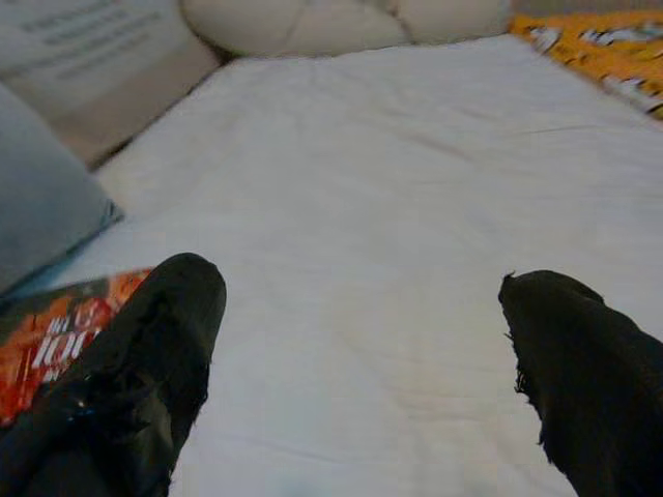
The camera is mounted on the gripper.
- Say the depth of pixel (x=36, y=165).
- 358 mm
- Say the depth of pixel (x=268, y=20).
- 931 mm
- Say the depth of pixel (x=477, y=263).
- 343 mm
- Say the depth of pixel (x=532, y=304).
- 90 mm
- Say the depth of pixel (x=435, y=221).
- 396 mm
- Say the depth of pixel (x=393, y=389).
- 256 mm
